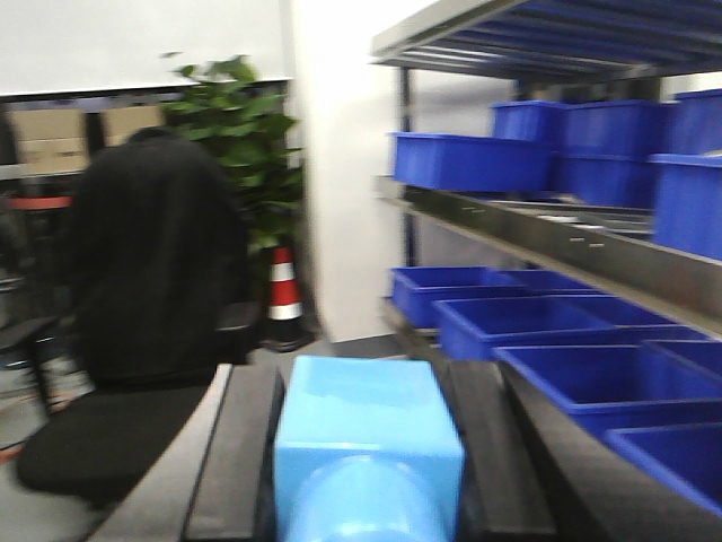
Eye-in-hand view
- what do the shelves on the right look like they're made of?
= they look like they're made of metal.
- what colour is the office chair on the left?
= the chair is black.
- What's the distance to the spot located at column 236, row 125 from the camera position (cm)? Leave out the unit.
= 262.0
- Tell me the distance from the camera to the light blue block located at column 367, row 428. Give it in cm. Leave out the unit.
= 9.0
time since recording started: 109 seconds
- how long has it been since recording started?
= 109 seconds
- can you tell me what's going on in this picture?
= a gripper is holding a light blue object in a room with a chair, a leafy plant, a traffic cone and shelves of bins.
